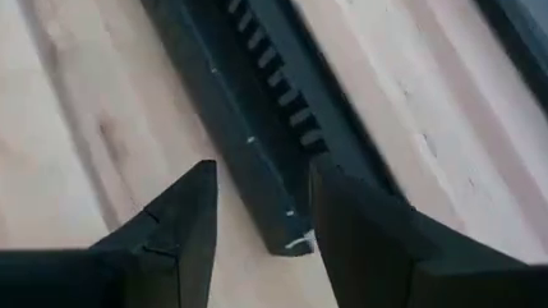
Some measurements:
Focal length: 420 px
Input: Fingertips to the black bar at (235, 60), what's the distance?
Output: 7 in.
